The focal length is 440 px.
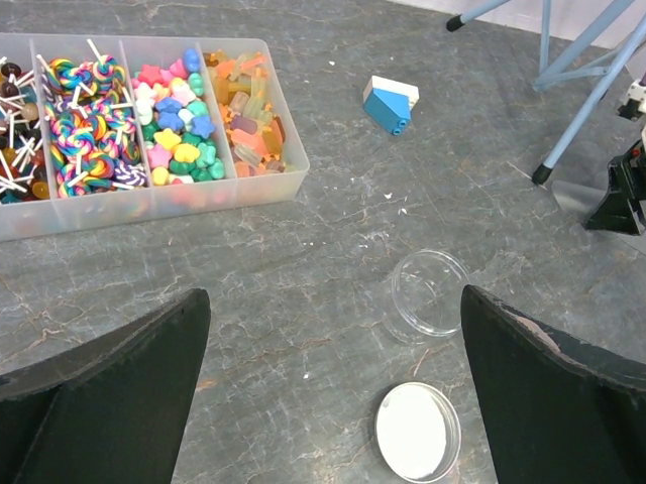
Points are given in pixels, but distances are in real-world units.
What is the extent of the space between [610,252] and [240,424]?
0.532m

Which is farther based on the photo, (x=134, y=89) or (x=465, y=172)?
(x=465, y=172)

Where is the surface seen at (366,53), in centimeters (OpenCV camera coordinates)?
(6.1, -26.0, 60.0)

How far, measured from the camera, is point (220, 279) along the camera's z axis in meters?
0.405

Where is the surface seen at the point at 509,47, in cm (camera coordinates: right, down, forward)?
(31.2, -32.6, 71.7)

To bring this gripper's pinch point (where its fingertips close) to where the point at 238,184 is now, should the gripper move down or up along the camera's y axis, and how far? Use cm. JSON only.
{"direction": "up", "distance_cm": 7.2}

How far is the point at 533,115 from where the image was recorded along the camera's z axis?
66.1cm

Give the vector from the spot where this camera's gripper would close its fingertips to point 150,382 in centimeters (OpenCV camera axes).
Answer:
(-4.5, 1.5, -4.4)

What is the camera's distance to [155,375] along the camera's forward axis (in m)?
0.108

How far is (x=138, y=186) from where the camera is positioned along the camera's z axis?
383 millimetres

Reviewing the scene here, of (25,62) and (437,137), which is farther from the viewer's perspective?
(437,137)

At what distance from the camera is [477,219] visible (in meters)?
0.533

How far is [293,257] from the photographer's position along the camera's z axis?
0.436 meters

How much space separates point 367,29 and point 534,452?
63.7 centimetres

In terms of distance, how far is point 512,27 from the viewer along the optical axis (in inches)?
29.49

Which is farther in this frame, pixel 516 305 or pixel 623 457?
pixel 516 305

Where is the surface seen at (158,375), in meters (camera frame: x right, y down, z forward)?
(-0.041, 0.033, 0.109)

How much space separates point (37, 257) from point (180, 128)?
0.551ft

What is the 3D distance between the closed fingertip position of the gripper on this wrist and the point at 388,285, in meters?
0.313

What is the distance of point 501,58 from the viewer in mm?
697

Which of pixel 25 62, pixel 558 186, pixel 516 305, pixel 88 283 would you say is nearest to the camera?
pixel 88 283

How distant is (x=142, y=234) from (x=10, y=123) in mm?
138

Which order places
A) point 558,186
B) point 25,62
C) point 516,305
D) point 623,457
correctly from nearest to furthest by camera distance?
point 623,457 → point 25,62 → point 516,305 → point 558,186

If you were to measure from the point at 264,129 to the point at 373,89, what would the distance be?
158 mm

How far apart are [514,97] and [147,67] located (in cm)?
52.3

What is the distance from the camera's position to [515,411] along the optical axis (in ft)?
0.333

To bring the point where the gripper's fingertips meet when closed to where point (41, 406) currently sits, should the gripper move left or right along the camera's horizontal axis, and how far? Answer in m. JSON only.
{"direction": "left", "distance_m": 0.047}
